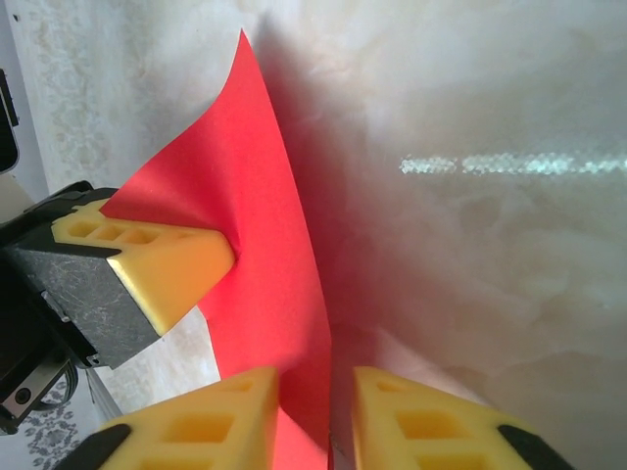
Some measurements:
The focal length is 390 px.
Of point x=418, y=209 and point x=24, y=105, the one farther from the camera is point x=24, y=105.
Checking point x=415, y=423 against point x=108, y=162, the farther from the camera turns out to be point x=108, y=162.
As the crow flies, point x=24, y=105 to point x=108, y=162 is 39.1cm.
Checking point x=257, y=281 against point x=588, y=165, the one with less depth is point x=588, y=165.
